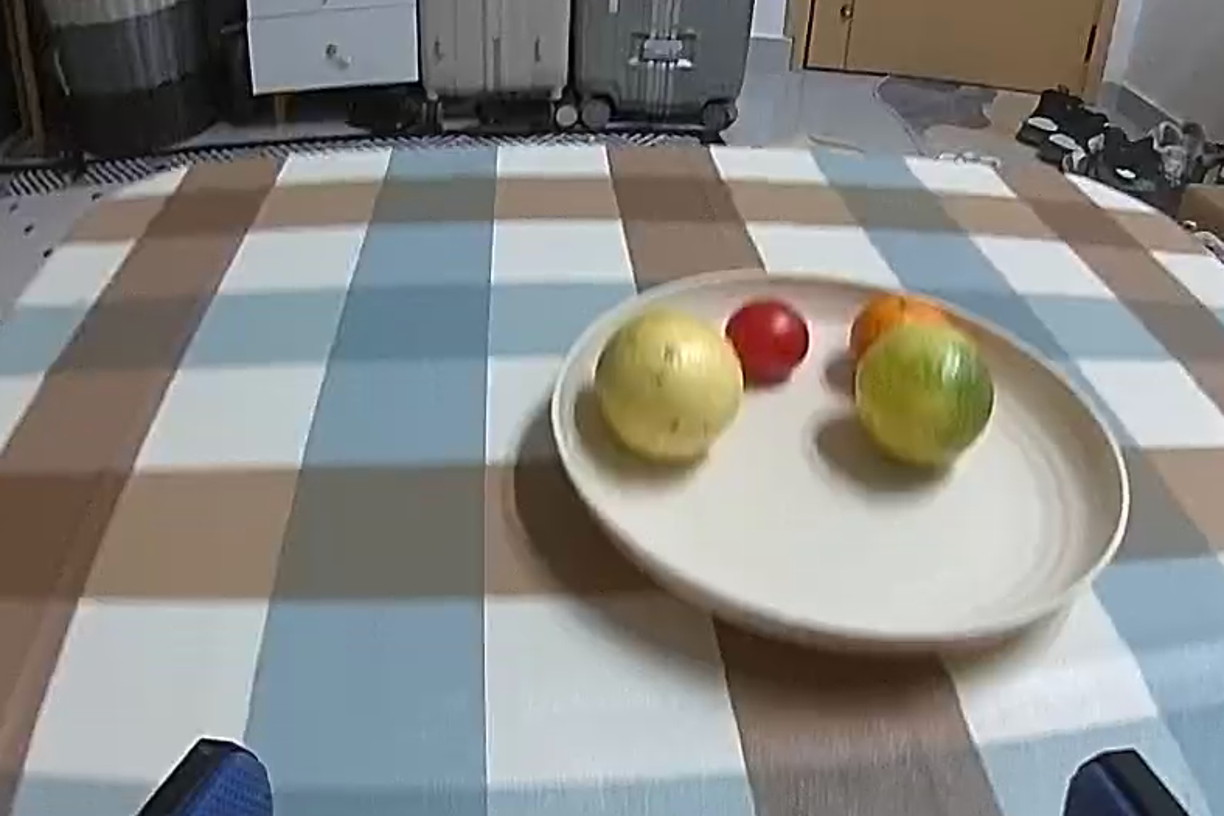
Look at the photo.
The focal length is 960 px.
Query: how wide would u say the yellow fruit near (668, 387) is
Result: 5.8 cm
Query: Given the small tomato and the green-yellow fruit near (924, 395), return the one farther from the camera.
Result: the small tomato
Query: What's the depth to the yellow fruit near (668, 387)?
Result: 35.4 cm
